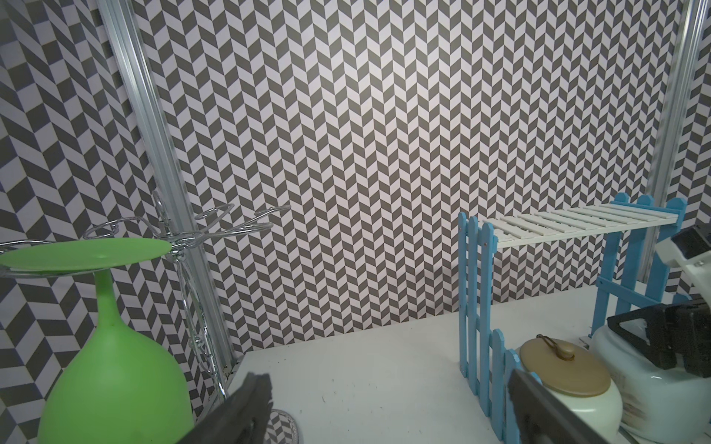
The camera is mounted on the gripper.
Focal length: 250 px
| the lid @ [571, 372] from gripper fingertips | 35.0 centimeters |
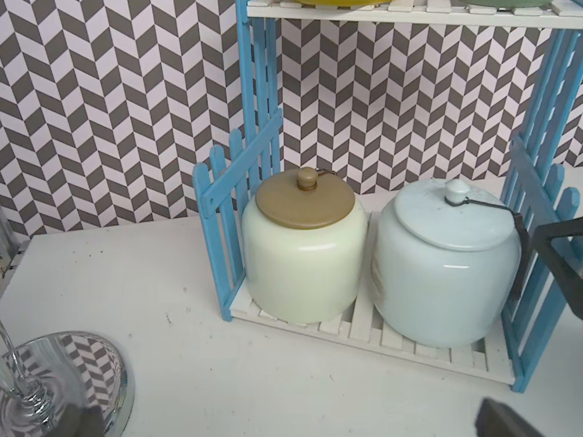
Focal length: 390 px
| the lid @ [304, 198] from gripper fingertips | 29.9 centimeters |
